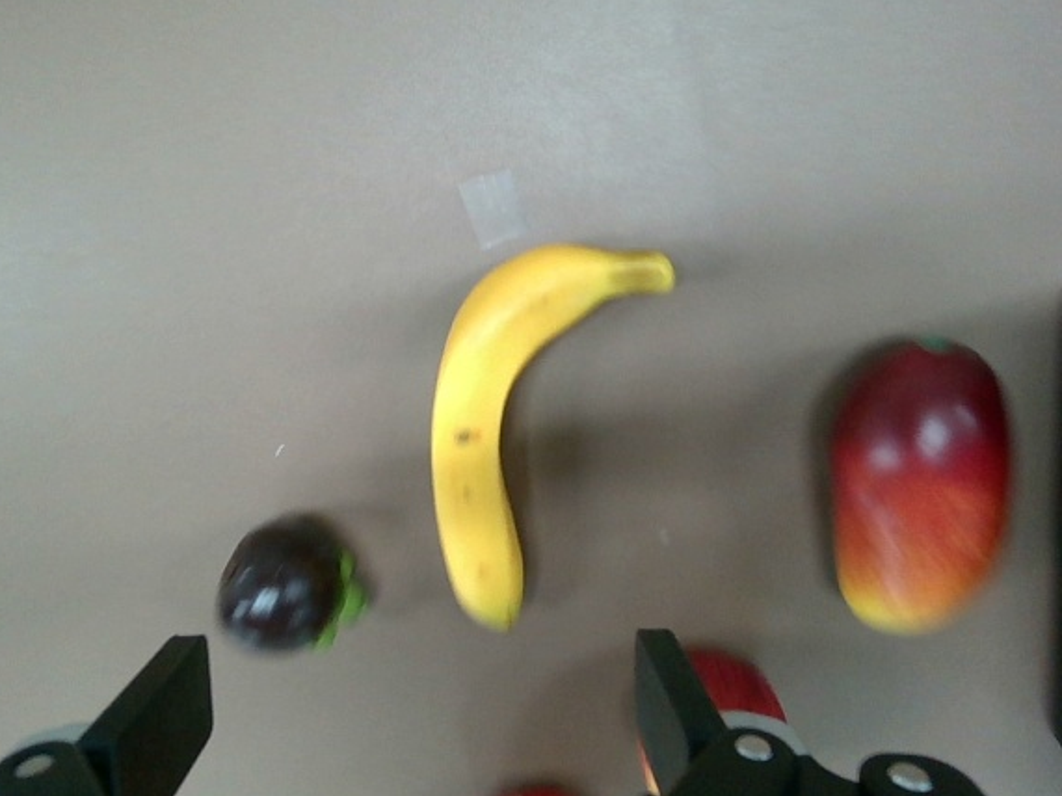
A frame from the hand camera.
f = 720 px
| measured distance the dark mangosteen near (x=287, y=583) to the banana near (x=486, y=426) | 4.7 in |
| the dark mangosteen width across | 2.7 in |
